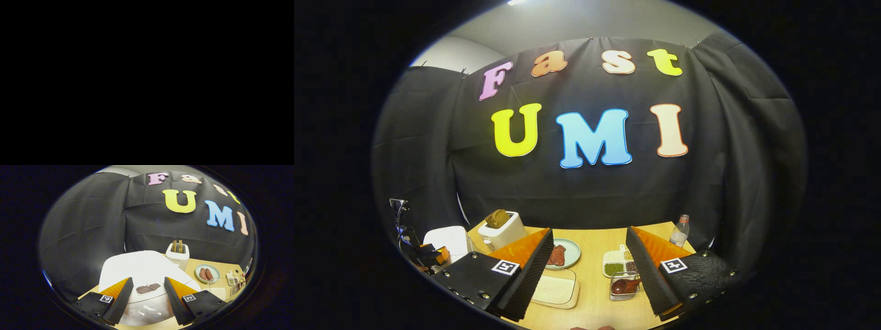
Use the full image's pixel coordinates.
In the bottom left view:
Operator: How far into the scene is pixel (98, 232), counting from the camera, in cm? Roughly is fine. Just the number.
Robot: 62
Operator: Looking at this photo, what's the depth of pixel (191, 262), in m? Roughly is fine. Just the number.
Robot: 0.58
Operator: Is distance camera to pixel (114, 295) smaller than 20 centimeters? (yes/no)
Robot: yes
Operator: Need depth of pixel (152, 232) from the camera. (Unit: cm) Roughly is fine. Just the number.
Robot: 77
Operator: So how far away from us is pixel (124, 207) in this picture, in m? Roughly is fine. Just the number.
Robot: 0.75
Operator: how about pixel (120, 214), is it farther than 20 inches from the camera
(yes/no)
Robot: yes
